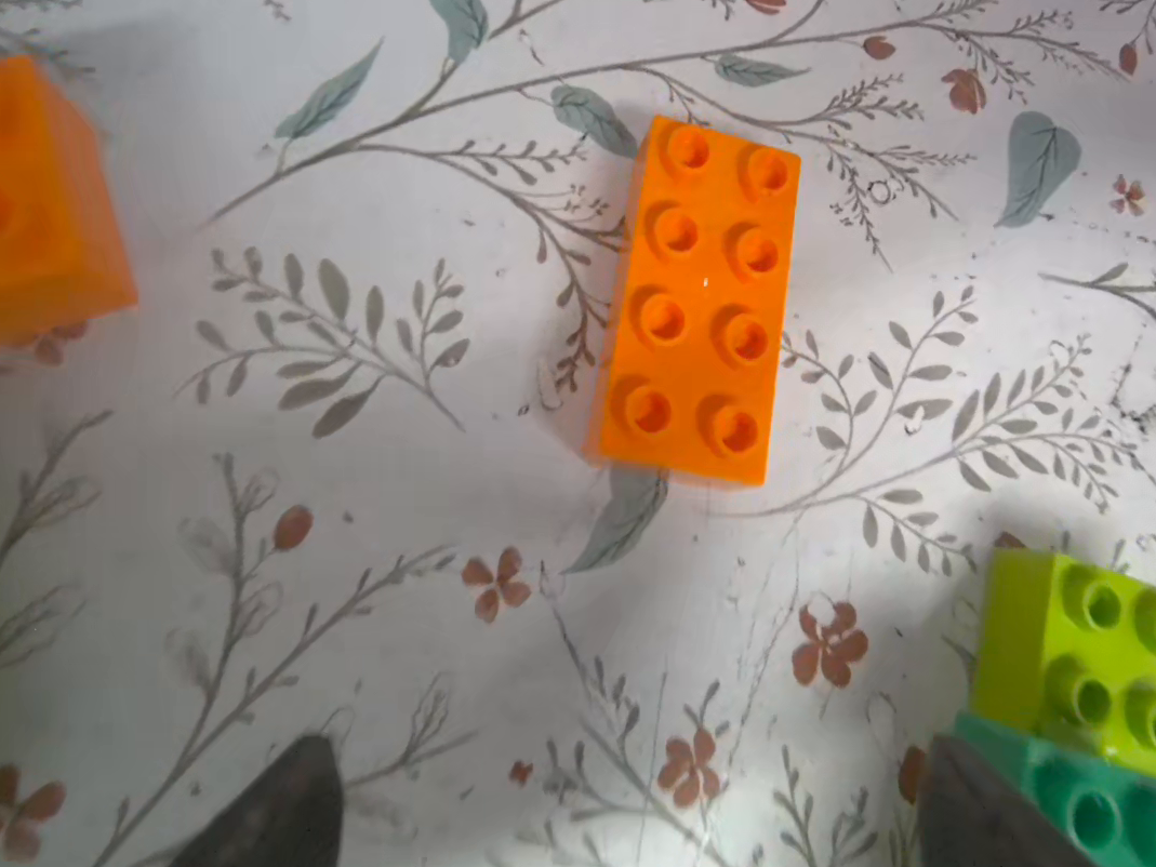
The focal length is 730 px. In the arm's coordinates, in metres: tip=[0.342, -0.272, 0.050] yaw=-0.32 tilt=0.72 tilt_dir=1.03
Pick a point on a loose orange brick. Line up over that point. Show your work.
Loose orange brick: at (698, 299)
Where the gripper would land: (600, 705)
Error right in the image ≈ 0.016 m
Error up in the image ≈ 0.070 m
Image right, in the arm's axes = (cos(yaw), sin(yaw)) = (cos(-0.32), sin(-0.32)) = (0.949, -0.315)
Image up, in the arm's axes = (-sin(yaw), cos(yaw)) = (0.315, 0.949)
Move = error right × image right + error up × image up = 0.016 × (0.949, -0.315) + 0.070 × (0.315, 0.949) = (0.037, 0.061) m
Target = tip + move = (0.342, -0.272) + (0.037, 0.061) = (0.379, -0.211) m
Length of the move = √(0.037² + 0.061²) = 0.071 m
Lined up to begin with (within 0.02 m)? 0.071 ≥ 0.02, so no
